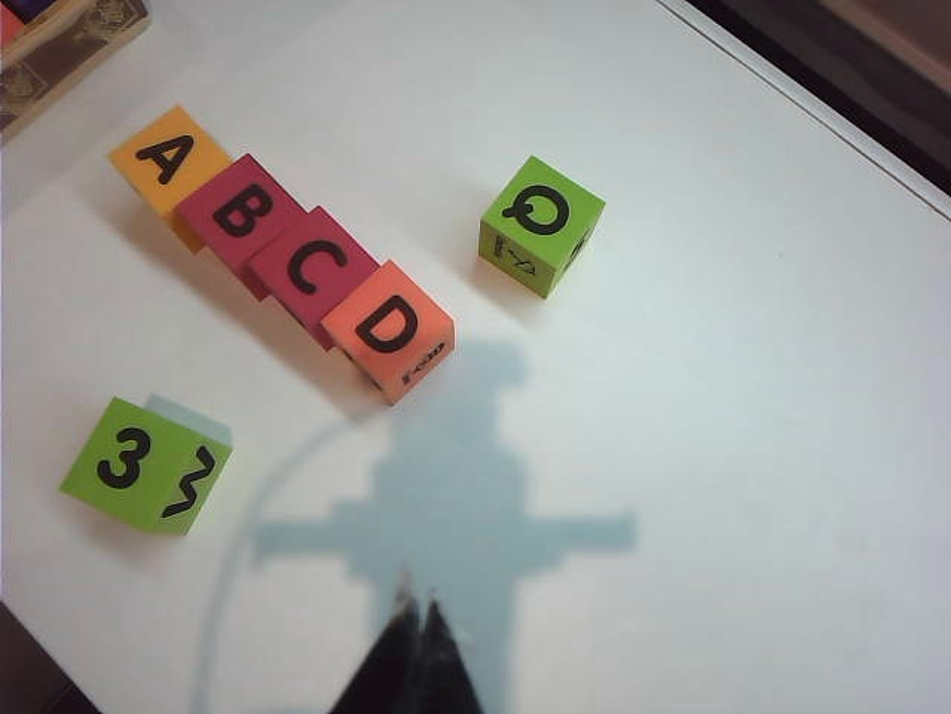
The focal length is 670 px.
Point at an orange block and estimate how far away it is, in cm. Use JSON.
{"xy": [170, 159], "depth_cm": 37.6}
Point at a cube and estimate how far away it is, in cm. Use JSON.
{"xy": [543, 216], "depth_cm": 37.7}
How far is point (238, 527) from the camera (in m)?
0.374
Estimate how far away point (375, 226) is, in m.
0.426
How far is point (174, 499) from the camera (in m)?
0.339
